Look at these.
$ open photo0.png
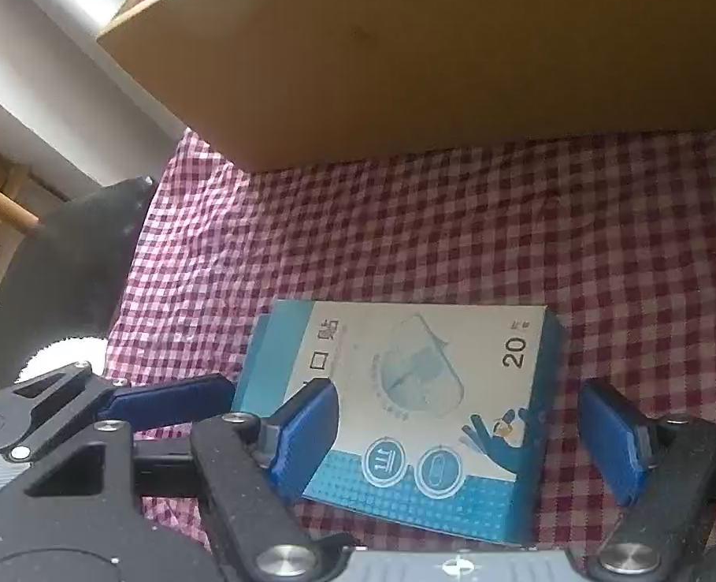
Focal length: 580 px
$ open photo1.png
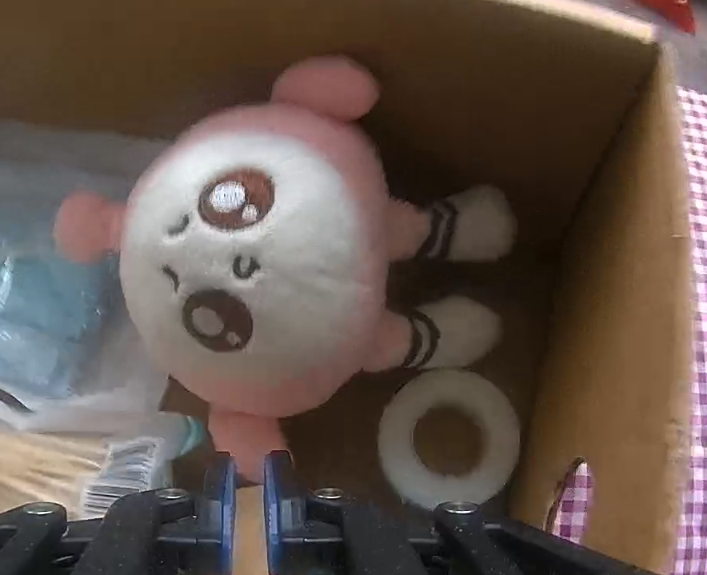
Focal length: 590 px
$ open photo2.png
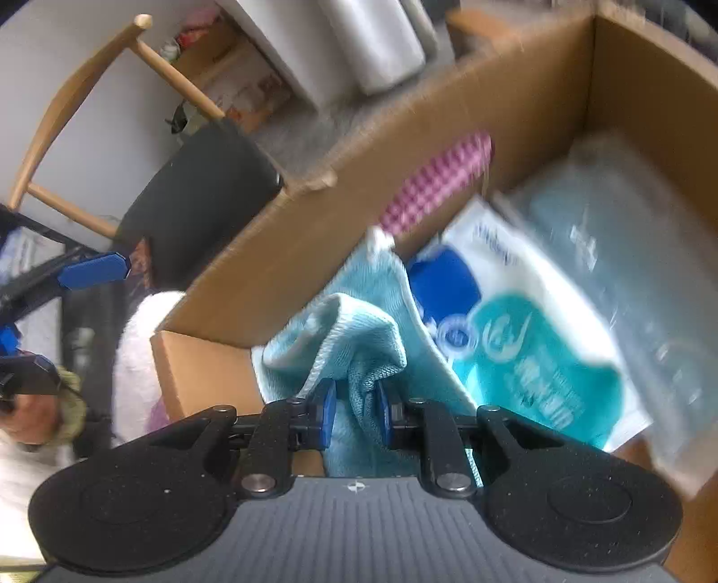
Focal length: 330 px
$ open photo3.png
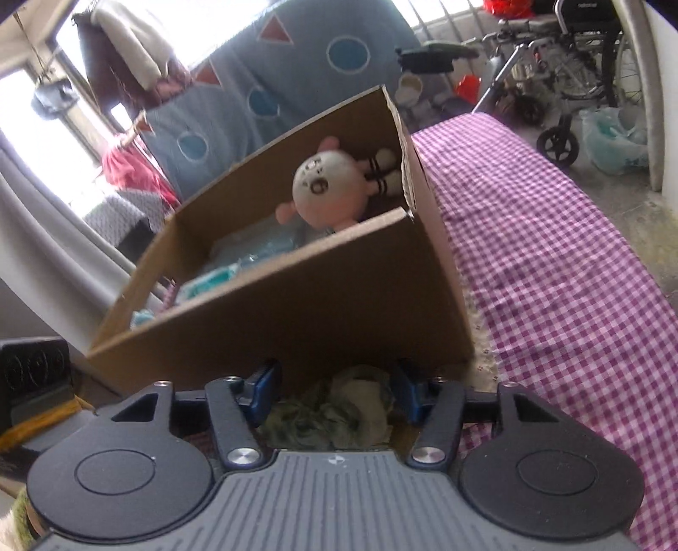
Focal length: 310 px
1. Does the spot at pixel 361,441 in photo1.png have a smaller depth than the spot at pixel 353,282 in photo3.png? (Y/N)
N
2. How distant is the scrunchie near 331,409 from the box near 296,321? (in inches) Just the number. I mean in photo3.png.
2.0
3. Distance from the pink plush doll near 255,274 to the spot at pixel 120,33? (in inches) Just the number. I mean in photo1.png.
4.0
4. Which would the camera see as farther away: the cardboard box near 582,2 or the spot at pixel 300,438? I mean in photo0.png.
cardboard box near 582,2
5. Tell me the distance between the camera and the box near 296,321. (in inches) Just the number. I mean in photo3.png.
6.8
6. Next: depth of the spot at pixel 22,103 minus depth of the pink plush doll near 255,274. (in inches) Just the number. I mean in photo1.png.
2.8
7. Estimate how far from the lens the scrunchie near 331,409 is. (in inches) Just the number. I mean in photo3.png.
5.8
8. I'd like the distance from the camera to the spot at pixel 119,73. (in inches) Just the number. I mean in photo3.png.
35.1
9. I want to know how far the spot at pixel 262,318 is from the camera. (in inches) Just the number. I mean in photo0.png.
8.9
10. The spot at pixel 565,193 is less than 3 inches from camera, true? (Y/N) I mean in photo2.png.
N
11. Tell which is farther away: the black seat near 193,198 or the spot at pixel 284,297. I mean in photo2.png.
black seat near 193,198
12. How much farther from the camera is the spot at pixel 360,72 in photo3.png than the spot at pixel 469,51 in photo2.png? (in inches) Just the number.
21.2
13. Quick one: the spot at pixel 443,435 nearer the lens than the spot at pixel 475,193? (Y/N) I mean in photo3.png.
Y
